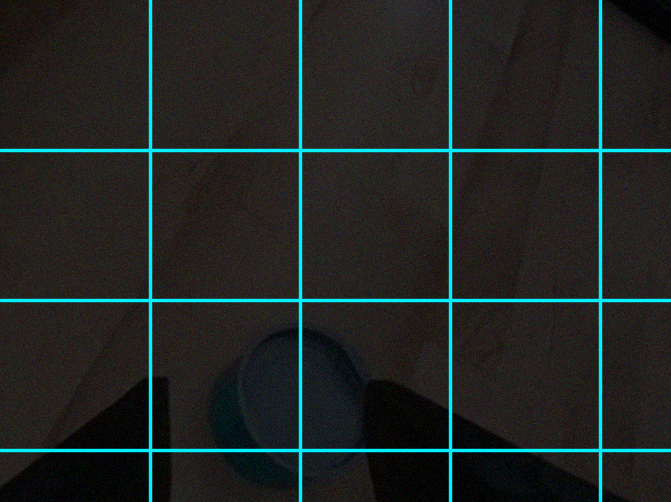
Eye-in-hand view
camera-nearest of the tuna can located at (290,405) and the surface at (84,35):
the tuna can located at (290,405)
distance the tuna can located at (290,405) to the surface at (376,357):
8 cm
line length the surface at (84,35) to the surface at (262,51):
11 cm
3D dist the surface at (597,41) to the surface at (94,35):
43 cm
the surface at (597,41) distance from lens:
61 cm
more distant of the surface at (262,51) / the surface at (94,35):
the surface at (262,51)
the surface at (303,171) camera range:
37 cm
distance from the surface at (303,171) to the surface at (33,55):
15 cm
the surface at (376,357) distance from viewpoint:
34 cm
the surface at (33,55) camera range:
32 cm
